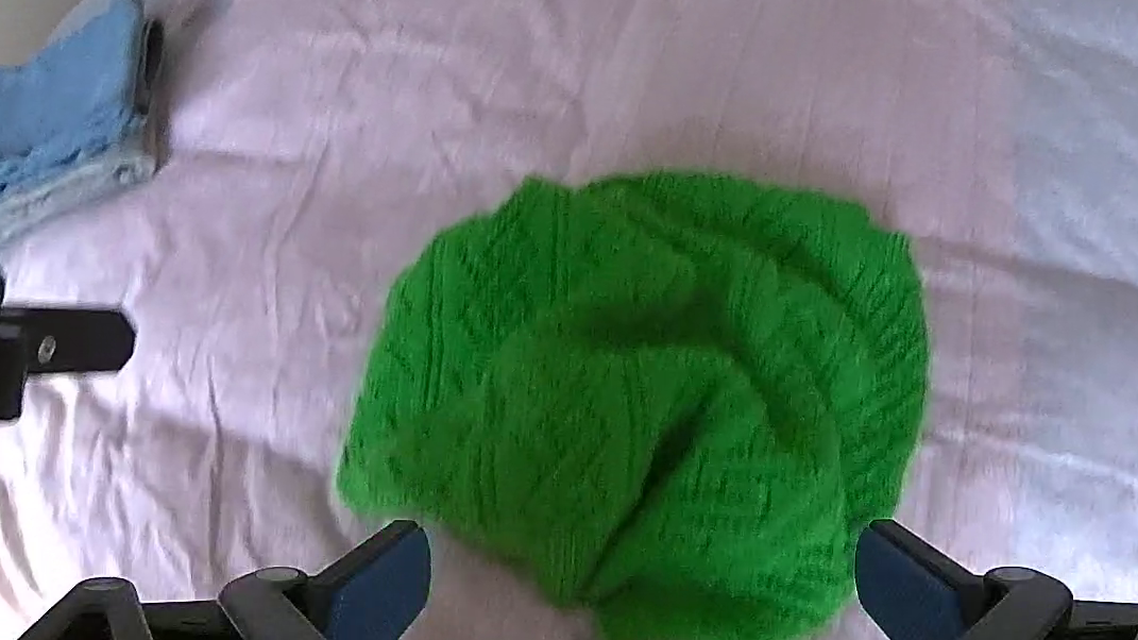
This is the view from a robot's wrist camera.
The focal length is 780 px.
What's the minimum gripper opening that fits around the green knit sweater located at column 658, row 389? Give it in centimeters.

29.9cm

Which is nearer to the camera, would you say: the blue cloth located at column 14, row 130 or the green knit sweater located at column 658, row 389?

the green knit sweater

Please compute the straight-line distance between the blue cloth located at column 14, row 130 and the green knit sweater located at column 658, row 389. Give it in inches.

27.1in

